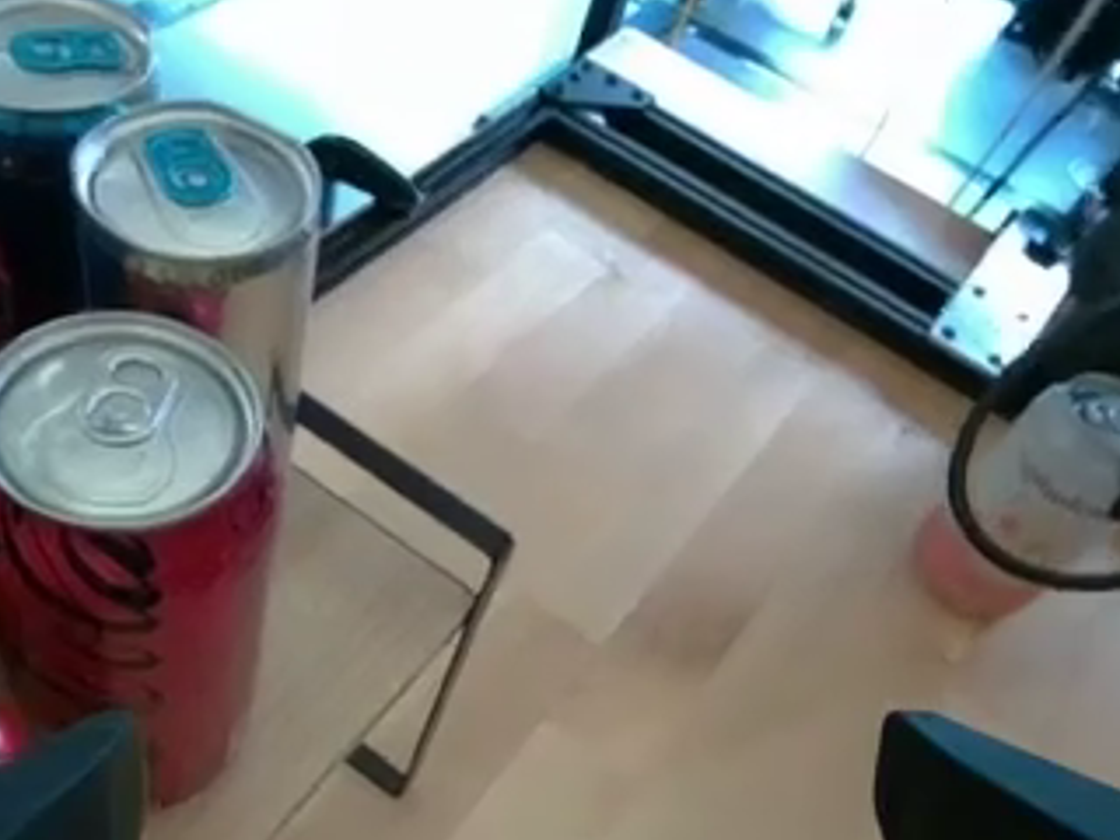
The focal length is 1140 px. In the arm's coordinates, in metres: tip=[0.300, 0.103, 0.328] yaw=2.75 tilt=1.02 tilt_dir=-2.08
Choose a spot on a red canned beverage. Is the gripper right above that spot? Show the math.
Red canned beverage: at (117, 484)
Going straight down, the gripper lands: below the image
Gap right in the image ≈ -0.049 m
Gap up in the image ≈ 0.086 m
Image right, in the arm's axes = (cos(yaw), sin(yaw)) = (cos(2.75), sin(2.75)) = (-0.924, 0.382)
Image up, in the arm's axes = (-sin(yaw), cos(yaw)) = (-0.382, -0.924)
Move = gap right × image right + gap up × image up = -0.049 × (-0.924, 0.382) + 0.086 × (-0.382, -0.924) = (0.012, -0.098) m
Target = tip + move = (0.300, 0.103) + (0.012, -0.098) = (0.312, 0.005) m
Distance to move = √(0.012² + (-0.098)²) = 0.099 m
Lined up (within 0.02 m)? 0.099 ≥ 0.02, so no
